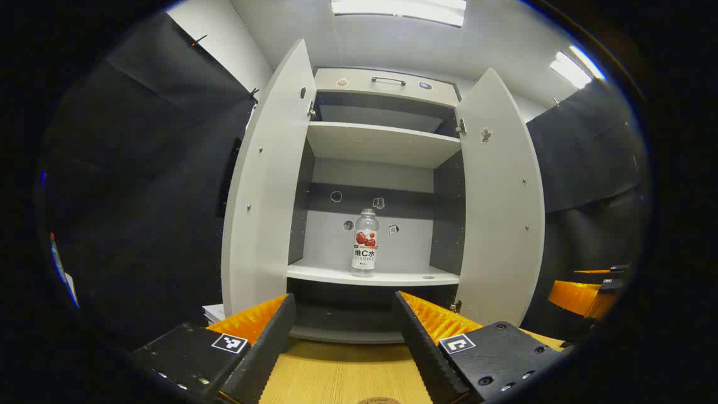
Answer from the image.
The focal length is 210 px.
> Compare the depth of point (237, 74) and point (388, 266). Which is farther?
Point (237, 74).
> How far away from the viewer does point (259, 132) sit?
235 millimeters.
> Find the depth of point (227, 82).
807 millimeters.
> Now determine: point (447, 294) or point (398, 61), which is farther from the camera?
Point (398, 61).
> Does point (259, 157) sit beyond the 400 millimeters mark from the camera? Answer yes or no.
No.
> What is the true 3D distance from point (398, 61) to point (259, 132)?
2493 millimeters.
